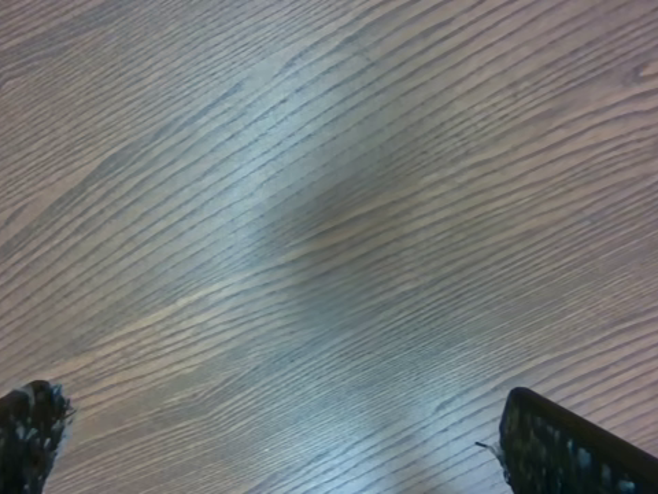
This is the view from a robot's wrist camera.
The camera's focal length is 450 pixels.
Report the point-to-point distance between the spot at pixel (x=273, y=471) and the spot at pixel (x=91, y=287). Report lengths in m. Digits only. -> 0.209
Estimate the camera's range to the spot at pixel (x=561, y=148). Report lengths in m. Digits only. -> 0.325
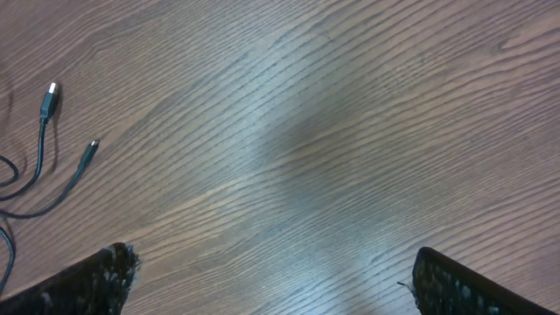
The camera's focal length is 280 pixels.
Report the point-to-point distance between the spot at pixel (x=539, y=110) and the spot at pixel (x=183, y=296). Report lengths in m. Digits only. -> 0.474
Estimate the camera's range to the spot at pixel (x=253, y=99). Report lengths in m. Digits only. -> 0.321
